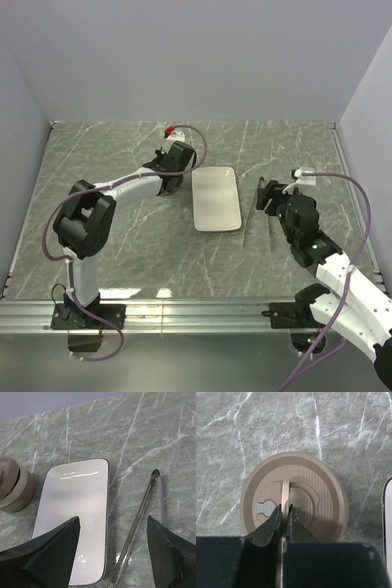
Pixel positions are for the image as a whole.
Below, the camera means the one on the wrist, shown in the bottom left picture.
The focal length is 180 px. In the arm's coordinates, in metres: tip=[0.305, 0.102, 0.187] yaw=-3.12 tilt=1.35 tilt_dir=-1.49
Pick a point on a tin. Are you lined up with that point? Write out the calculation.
Tin: pixel (16, 495)
Going straight down, the gripper lands at: (146, 556)
Offset right in the picture ≈ -0.271 m
Offset up in the picture ≈ 0.133 m
Picture right, in the arm's axes = (cos(yaw), sin(yaw)) = (cos(-3.12), sin(-3.12)) = (-1.000, -0.022)
Picture up, in the arm's axes = (-sin(yaw), cos(yaw)) = (0.022, -1.000)
Move = offset right · picture right + offset up · picture up = -0.271 · (-1.000, -0.022) + 0.133 · (0.022, -1.000) = (0.274, -0.127) m
Target = tip + move = (0.305, 0.102) + (0.274, -0.127) = (0.579, -0.025) m
Distance to move = √(0.274² + (-0.127)²) = 0.302 m
Lined up (within 0.02 m)? 0.302 ≥ 0.02, so no
